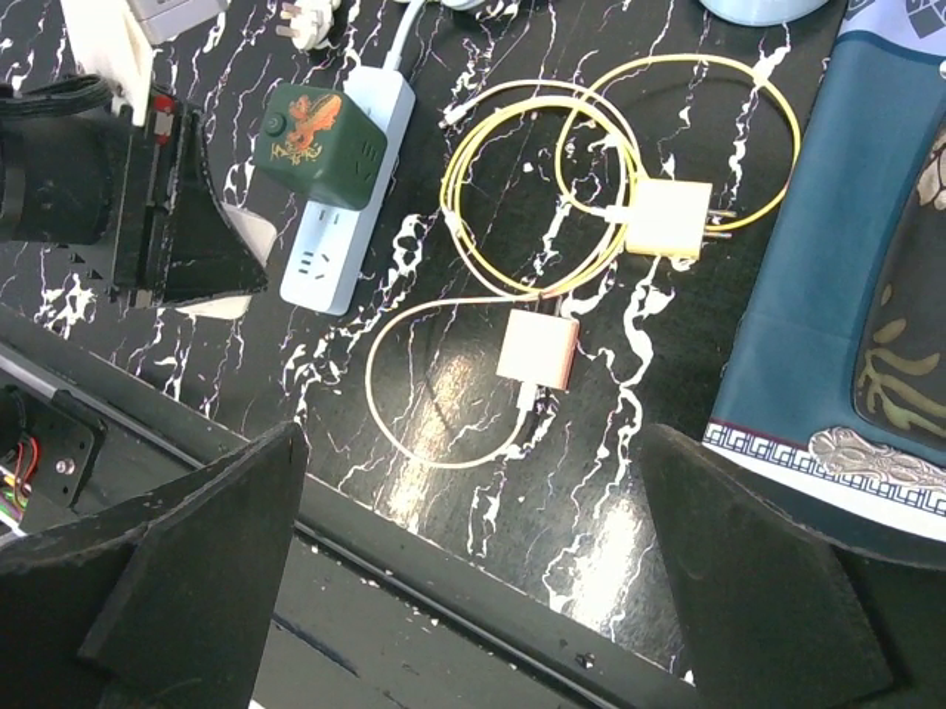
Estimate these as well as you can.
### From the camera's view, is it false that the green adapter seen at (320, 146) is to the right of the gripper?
Yes

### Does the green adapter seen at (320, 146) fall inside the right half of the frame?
No

